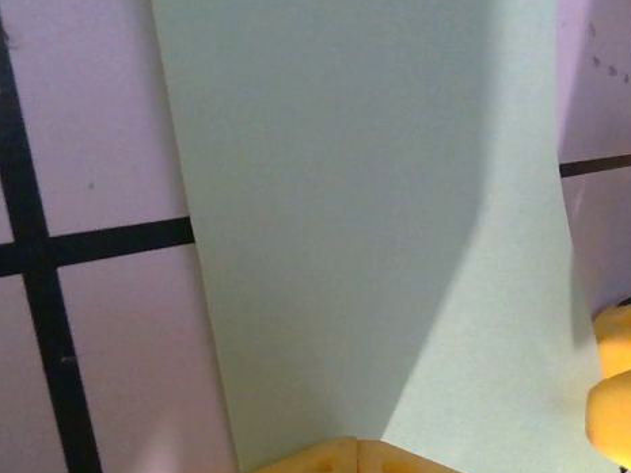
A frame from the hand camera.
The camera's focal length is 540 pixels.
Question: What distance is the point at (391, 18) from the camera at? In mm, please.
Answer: 109

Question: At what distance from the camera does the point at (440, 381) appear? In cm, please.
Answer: 11.2

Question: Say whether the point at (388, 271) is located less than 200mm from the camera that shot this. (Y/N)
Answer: Y

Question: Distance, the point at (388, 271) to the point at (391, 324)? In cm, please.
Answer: 1.0

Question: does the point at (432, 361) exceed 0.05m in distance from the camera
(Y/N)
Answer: Y

